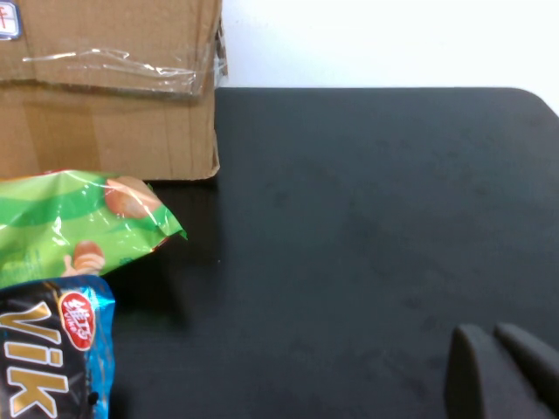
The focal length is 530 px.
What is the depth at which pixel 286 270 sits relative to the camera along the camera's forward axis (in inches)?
15.23

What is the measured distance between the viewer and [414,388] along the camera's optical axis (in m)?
0.32

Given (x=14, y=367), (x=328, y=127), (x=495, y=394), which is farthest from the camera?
(x=328, y=127)

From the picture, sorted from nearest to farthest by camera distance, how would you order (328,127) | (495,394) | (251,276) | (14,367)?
(495,394) → (14,367) → (251,276) → (328,127)

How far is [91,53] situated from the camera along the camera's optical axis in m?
0.38

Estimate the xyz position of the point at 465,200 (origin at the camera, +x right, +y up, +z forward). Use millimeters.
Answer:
(167, 20, 472)

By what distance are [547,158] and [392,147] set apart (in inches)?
6.24

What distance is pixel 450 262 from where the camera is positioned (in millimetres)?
409

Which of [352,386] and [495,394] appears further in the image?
[352,386]

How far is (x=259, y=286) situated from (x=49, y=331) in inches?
5.44

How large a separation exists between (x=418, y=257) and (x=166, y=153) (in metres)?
0.22

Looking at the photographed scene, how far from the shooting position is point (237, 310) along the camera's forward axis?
35.6cm

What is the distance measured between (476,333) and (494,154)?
470 mm

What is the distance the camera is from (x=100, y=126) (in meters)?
0.43

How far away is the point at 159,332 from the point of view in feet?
1.11

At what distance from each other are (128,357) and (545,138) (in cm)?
48.4

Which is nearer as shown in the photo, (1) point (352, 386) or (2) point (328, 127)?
(1) point (352, 386)

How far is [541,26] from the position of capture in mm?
642

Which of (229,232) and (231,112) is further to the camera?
(231,112)

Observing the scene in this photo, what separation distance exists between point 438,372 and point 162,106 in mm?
279

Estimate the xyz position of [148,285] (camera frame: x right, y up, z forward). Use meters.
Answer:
(-0.089, -0.043, 0.369)

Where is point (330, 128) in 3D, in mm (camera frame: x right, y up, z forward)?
(55, 97, 546)

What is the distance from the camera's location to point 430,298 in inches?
14.92
